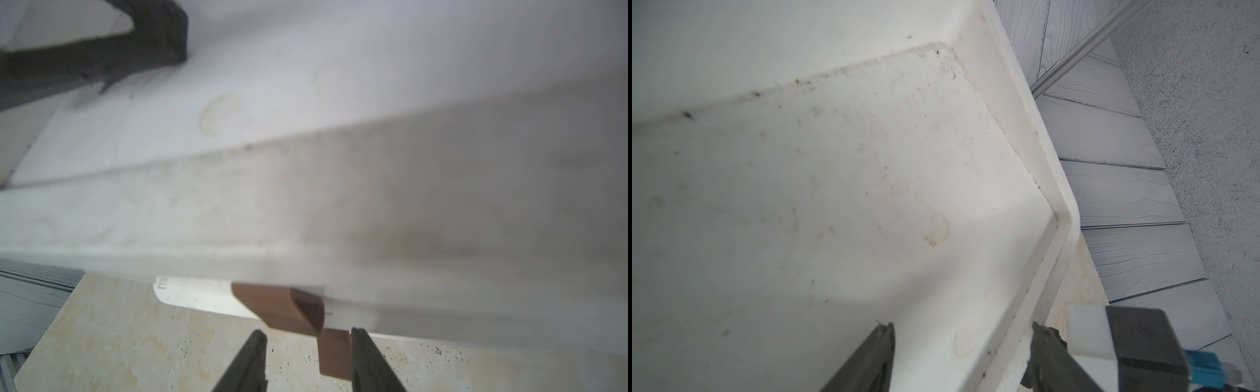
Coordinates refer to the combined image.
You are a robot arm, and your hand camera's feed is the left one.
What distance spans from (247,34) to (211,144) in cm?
3.2

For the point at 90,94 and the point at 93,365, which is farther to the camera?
the point at 93,365

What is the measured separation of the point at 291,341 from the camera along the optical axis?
25.6 cm

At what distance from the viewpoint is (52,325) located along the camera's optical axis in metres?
0.422

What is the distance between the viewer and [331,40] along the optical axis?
0.049m

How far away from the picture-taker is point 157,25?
56mm

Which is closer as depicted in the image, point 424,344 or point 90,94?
point 90,94

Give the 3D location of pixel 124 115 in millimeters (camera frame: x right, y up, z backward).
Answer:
(-52, 24, -62)

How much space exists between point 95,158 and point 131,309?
426 millimetres

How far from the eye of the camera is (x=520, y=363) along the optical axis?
0.603 ft

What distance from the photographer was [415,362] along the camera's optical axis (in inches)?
8.24

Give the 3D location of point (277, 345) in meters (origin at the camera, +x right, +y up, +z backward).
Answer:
(-0.038, -0.154, -0.260)

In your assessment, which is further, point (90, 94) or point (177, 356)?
point (177, 356)

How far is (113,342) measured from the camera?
0.351m

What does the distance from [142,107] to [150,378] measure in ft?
1.267

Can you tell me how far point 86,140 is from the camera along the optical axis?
0.062 m

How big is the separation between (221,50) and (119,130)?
3.5 centimetres
